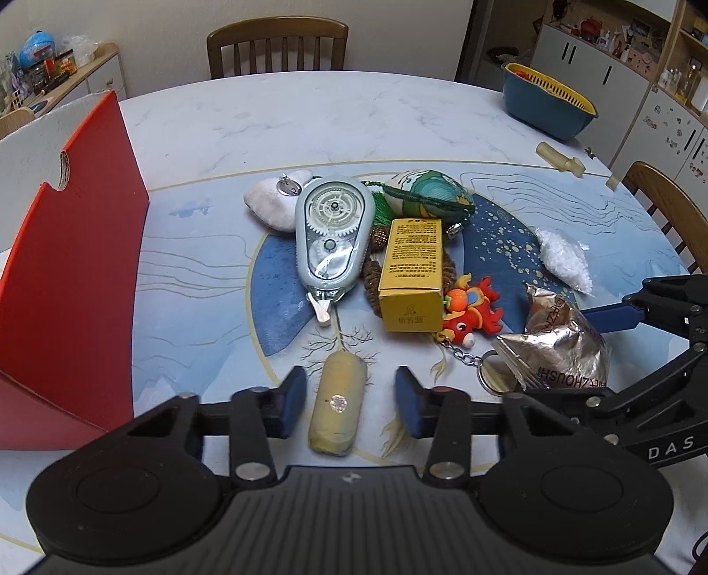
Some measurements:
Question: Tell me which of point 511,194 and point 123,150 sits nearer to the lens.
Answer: point 123,150

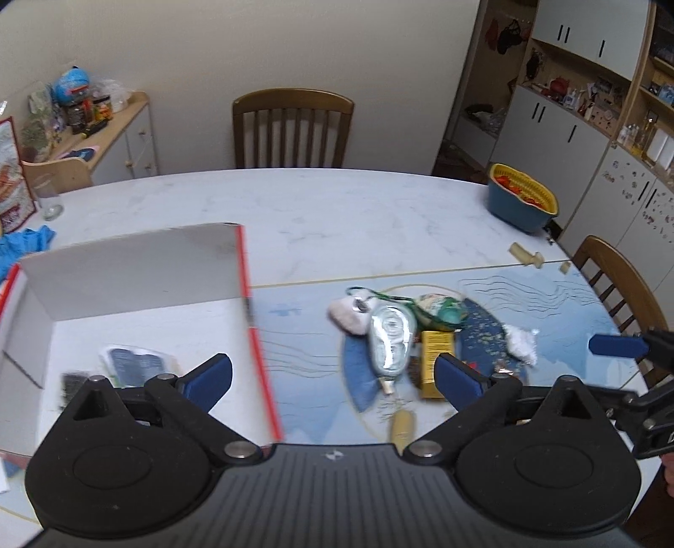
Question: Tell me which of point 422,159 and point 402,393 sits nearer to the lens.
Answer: point 402,393

